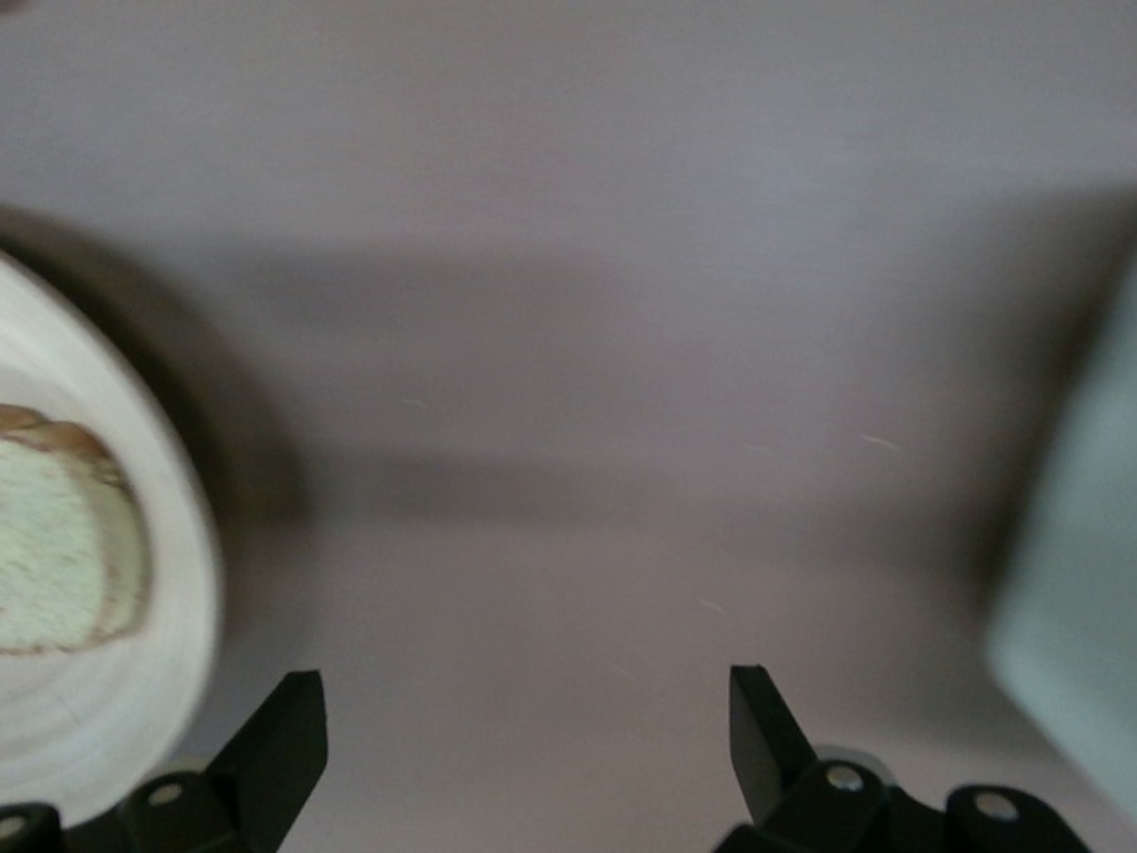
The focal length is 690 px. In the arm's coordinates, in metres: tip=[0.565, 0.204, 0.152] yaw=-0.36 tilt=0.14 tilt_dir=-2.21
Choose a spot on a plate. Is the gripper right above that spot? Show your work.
Plate: at (93, 718)
Where the gripper would land: (559, 473)
Offset right in the picture ≈ -0.219 m
Offset up in the picture ≈ -0.111 m
Picture right, in the arm's axes = (cos(yaw), sin(yaw)) = (cos(-0.36), sin(-0.36)) = (0.936, -0.352)
Picture up, in the arm's axes = (-sin(yaw), cos(yaw)) = (0.352, 0.936)
Move = offset right * picture right + offset up * picture up = -0.219 * (0.936, -0.352) + (-0.111) * (0.352, 0.936) = (-0.244, -0.027) m
Goal = tip + move = (0.565, 0.204) + (-0.244, -0.027) = (0.321, 0.177) m
Length of the move = sqrt((-0.244)^2 + (-0.027)^2) = 0.245 m
Lined up (within 0.02 m)? 0.245 >= 0.02, so no
